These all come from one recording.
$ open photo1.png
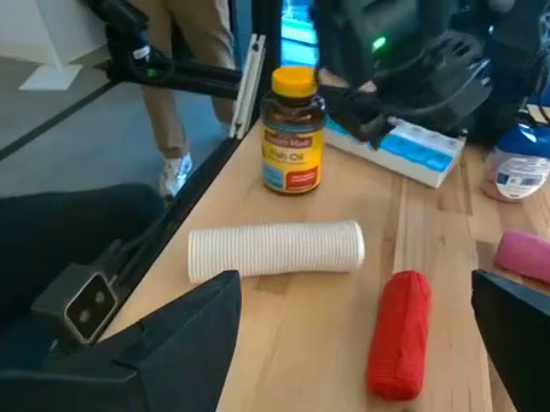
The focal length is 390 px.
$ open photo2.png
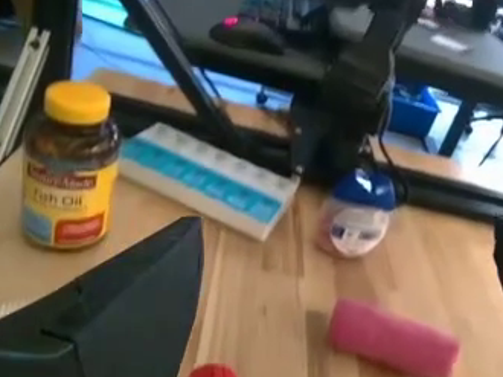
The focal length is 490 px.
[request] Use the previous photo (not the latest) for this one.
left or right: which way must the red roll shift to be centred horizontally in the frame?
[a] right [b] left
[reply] [b]
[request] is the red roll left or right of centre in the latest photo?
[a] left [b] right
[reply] [b]
